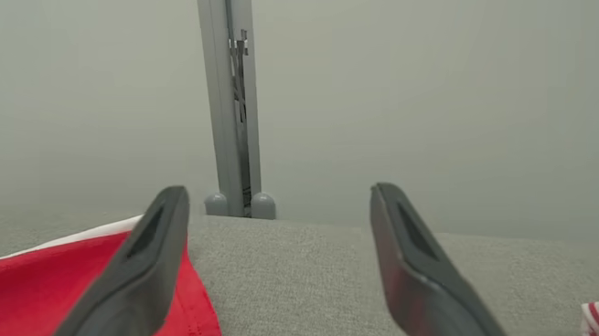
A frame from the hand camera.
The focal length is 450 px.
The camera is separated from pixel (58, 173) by 0.77 m.
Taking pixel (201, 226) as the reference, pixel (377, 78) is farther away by 0.21 m.
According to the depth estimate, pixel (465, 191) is 0.67 m from the camera.
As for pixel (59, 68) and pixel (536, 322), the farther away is pixel (59, 68).
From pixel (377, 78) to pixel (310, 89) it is 0.09 m.
